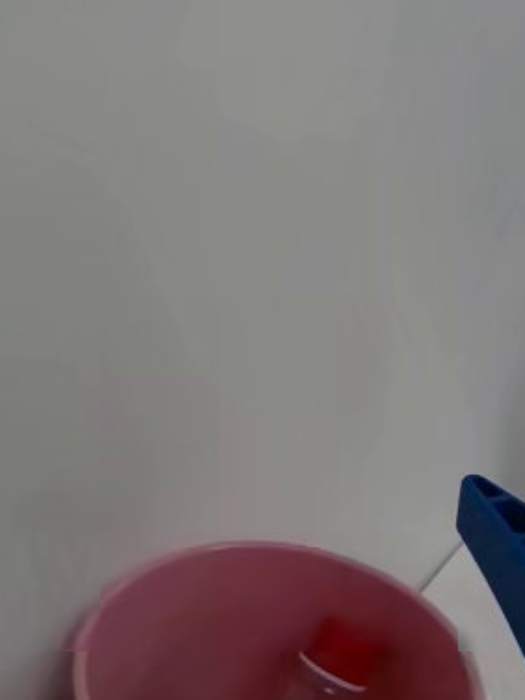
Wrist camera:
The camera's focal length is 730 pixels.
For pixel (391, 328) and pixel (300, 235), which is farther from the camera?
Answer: From the camera's viewpoint, the farther of pixel (391, 328) and pixel (300, 235) is pixel (391, 328).
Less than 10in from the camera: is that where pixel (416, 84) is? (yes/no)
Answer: no
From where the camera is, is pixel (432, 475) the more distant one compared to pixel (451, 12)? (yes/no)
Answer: yes
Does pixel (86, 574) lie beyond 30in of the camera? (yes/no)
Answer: no
